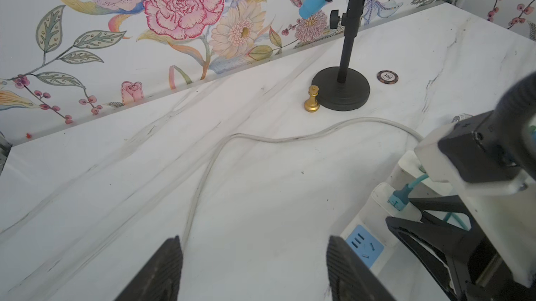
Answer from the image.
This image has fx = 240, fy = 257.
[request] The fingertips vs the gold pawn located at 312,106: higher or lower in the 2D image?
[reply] The fingertips are lower in the 2D image.
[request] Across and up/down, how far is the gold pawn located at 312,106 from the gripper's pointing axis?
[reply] It's 10.6 centimeters to the right and 9.9 centimeters down.
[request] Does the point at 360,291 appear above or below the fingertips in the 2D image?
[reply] The point at 360,291 appears below the fingertips in the 2D image.
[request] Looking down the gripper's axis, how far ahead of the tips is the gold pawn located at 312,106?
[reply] I'd say 34.6 centimeters.
